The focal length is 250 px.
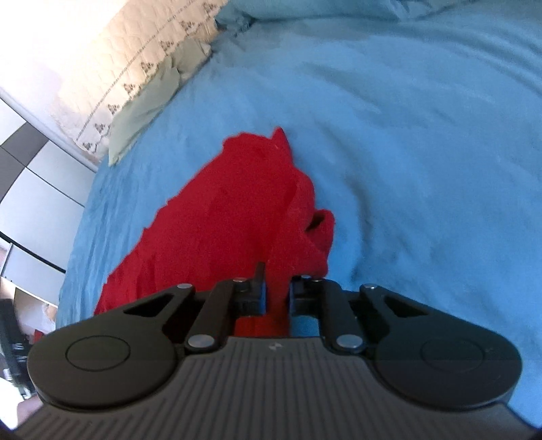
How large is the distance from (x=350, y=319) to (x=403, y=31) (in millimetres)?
355

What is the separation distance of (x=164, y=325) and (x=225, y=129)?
33.3 cm

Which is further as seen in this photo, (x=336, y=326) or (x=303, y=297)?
(x=303, y=297)

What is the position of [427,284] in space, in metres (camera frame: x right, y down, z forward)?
(0.083, 0.037, 0.117)

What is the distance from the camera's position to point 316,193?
0.193m

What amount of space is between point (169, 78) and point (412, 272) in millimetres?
1018

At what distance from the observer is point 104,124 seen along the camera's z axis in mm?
1067

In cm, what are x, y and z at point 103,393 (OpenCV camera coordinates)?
(-3.6, 3.7, 3.4)

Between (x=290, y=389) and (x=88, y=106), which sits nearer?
(x=290, y=389)

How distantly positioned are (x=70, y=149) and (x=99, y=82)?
16.48 inches

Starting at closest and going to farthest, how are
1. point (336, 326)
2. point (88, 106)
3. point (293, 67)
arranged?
point (336, 326) → point (293, 67) → point (88, 106)

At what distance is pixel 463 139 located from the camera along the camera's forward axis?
0.136 m

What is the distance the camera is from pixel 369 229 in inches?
6.18

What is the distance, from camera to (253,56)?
49.4 cm

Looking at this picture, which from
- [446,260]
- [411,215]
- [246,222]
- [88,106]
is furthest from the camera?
[88,106]

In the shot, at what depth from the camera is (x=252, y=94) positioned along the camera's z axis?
1.212ft

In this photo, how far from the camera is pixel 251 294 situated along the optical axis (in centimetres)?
9.4

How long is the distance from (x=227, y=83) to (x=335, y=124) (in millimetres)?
370

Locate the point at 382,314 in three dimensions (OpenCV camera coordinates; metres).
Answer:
(0.032, 0.030, 0.068)

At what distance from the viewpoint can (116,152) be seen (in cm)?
85.2

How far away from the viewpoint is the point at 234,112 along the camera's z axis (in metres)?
0.368

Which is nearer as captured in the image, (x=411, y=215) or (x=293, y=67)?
(x=411, y=215)

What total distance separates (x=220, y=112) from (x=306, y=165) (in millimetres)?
263
